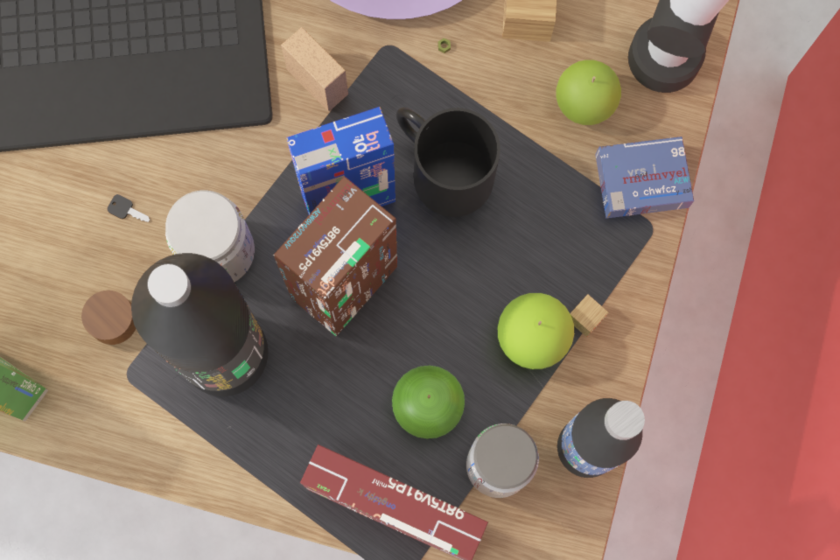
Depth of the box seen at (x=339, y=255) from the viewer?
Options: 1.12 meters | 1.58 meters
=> 1.12 meters
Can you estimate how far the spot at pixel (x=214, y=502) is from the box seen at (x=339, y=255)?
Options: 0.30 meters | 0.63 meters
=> 0.30 meters
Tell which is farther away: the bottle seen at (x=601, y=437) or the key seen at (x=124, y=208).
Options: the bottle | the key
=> the key
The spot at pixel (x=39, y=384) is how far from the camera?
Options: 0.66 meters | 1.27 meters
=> 1.27 meters
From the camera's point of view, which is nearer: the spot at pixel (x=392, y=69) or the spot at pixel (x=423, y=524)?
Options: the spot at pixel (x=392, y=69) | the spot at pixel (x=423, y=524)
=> the spot at pixel (x=423, y=524)
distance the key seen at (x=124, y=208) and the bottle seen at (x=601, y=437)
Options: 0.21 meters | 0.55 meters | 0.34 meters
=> 0.55 meters
